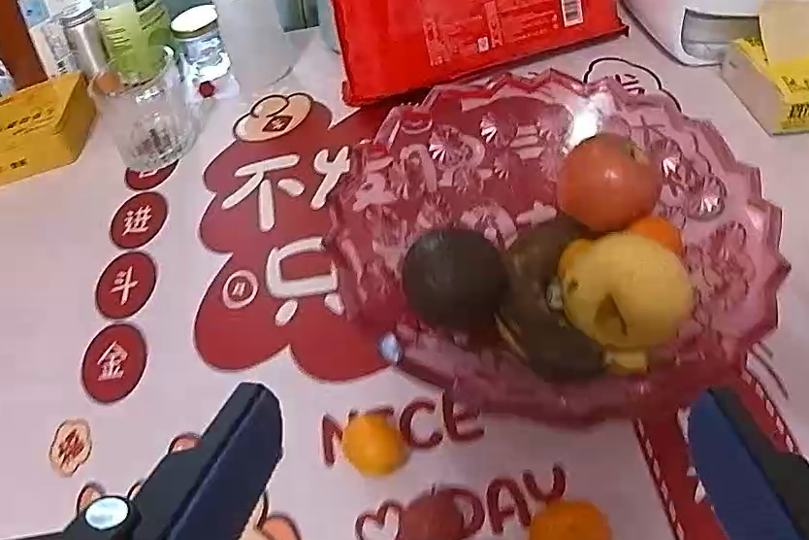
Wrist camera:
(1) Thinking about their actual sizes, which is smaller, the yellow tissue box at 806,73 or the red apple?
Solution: the red apple
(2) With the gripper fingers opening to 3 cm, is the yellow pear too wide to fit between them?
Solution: yep
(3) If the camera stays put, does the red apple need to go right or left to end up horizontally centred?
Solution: left
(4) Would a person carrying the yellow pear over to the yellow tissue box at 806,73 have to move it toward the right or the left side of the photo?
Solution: right
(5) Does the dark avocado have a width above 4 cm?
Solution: yep
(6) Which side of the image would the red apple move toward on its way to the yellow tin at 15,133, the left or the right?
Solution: left
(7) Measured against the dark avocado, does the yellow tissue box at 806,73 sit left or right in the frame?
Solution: right
